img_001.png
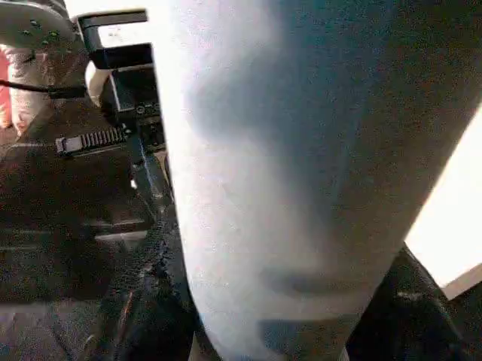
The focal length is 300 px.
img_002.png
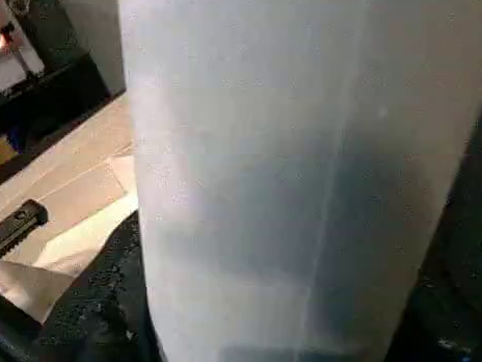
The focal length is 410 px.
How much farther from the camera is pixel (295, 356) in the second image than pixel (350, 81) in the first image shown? 0.8 inches
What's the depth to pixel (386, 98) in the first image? 1.6 inches
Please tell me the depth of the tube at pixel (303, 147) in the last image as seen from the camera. 1.9 inches
